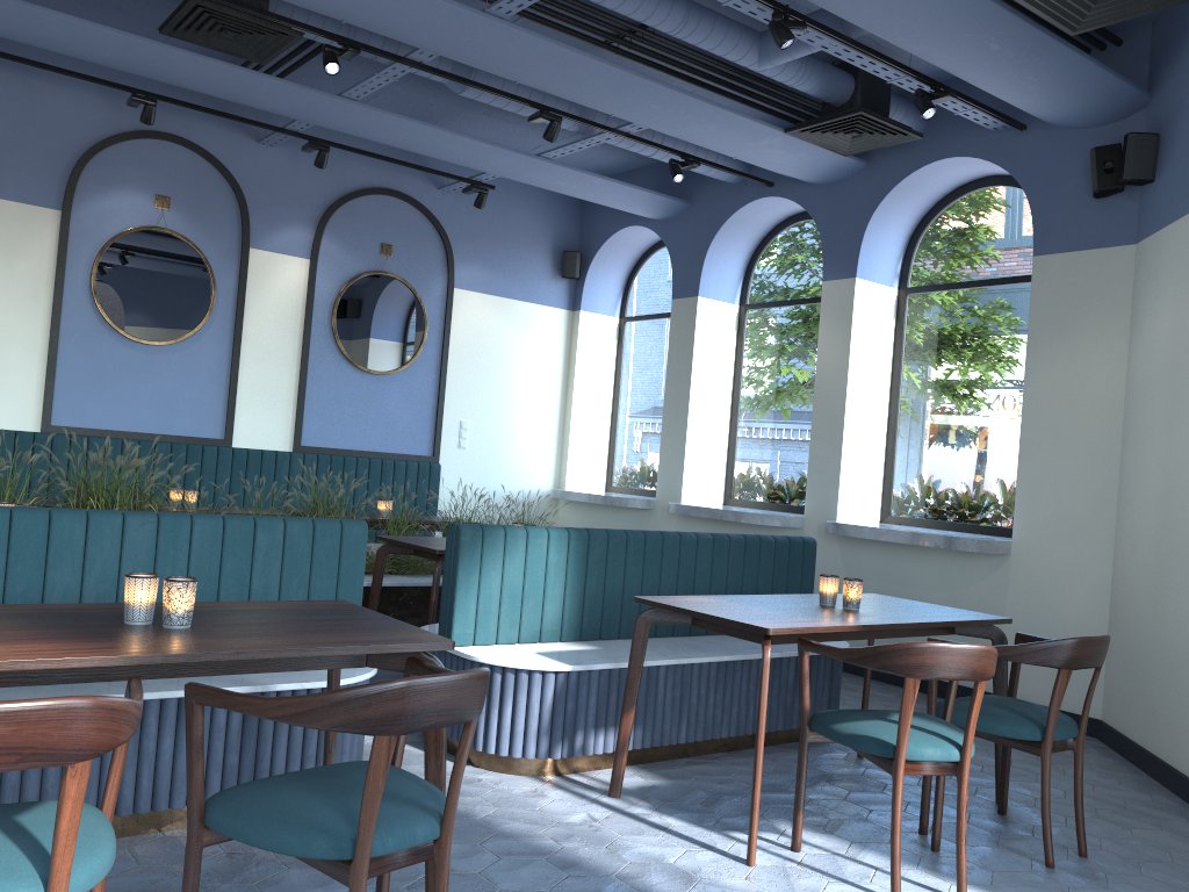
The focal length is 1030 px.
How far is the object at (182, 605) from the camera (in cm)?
251.2
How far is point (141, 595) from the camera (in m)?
2.481
